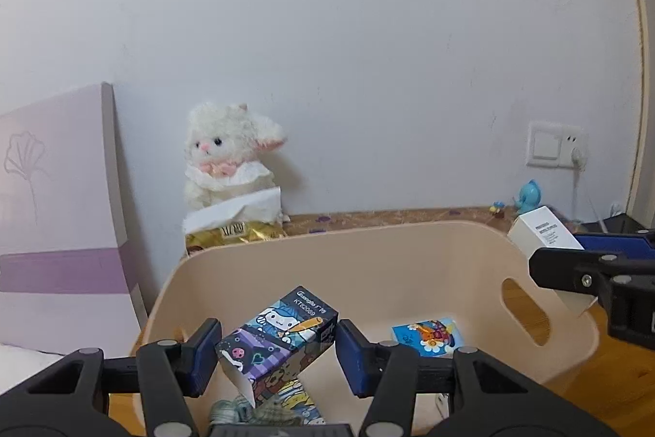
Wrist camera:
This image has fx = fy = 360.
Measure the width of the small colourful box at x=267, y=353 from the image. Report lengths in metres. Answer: ~0.029 meters.
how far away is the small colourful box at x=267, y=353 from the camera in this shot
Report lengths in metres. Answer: ~0.133 meters.
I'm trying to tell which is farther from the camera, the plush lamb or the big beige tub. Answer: The plush lamb.
